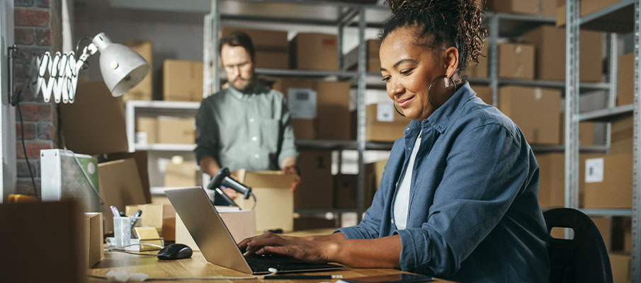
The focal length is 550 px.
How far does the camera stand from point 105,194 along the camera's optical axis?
177 cm

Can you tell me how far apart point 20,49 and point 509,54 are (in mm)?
3131

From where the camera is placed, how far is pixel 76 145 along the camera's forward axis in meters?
1.95

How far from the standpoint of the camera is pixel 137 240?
147 centimetres

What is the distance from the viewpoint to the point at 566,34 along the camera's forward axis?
2914mm

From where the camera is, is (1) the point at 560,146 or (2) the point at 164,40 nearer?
(1) the point at 560,146

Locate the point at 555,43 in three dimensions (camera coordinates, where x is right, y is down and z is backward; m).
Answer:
(1.68, -0.70, -3.93)

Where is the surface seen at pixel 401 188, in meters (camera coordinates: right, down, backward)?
(0.19, 0.11, -1.30)

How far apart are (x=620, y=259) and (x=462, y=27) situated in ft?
6.94

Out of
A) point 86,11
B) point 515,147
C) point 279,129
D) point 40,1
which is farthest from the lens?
point 86,11

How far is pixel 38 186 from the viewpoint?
1.78 meters

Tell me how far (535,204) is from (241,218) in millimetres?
720

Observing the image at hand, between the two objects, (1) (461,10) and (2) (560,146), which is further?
(2) (560,146)

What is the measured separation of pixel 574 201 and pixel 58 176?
249 cm

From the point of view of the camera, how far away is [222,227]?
98cm

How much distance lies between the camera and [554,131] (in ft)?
12.7

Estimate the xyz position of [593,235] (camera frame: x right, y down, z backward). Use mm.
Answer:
(540, 187, -1083)

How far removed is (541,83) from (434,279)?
3410 mm

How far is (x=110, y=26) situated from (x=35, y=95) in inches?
158

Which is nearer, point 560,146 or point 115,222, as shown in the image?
point 115,222

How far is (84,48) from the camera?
62.4 inches

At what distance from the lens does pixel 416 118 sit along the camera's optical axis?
1269 millimetres

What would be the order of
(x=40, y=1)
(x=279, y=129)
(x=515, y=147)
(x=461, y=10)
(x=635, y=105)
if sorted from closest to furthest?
(x=515, y=147) < (x=461, y=10) < (x=40, y=1) < (x=635, y=105) < (x=279, y=129)
